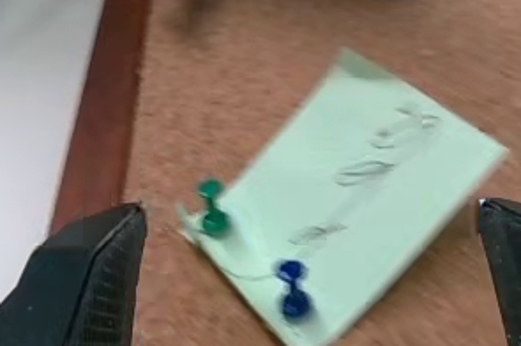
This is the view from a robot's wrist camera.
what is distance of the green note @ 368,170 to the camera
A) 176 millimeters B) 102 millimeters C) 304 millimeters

A) 176 millimeters

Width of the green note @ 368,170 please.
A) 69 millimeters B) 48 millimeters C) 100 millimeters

A) 69 millimeters

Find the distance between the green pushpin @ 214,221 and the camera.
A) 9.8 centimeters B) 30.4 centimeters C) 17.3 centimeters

C) 17.3 centimeters

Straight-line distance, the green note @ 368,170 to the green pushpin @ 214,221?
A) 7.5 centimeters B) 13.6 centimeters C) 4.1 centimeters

C) 4.1 centimeters

